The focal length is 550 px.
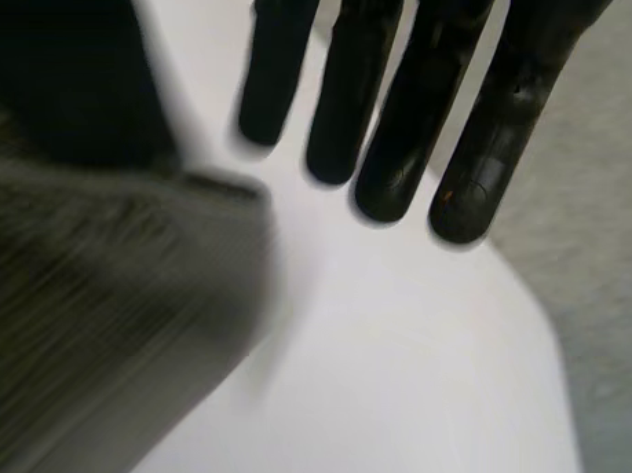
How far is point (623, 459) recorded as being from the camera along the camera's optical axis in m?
0.657

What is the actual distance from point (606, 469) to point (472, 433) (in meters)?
0.490

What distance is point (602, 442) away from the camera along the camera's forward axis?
65.5 cm

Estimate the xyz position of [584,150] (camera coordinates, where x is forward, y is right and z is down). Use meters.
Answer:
(0.540, 0.261, -0.084)

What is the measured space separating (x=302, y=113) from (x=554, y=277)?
13.22 inches

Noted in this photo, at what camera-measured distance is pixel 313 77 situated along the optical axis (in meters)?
0.516

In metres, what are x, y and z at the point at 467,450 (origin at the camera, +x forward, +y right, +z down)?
(0.283, 0.078, 0.111)

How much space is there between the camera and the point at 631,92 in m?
0.511

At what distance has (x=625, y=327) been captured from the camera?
59.6 centimetres

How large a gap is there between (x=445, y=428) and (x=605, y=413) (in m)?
0.464

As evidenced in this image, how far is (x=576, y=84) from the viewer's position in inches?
20.49

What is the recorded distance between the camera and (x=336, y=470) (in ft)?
0.652

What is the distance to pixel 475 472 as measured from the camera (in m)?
0.277

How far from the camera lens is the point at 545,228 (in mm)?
580

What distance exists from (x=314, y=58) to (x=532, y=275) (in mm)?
329

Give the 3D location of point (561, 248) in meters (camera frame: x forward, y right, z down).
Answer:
(0.583, 0.258, 0.012)
